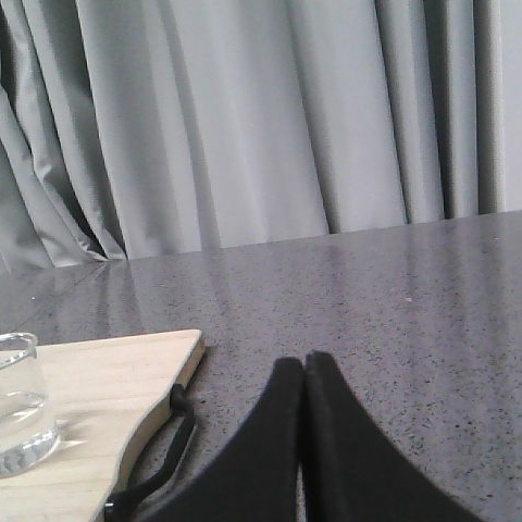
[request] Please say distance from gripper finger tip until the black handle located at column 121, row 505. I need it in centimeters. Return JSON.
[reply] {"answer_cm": 18}
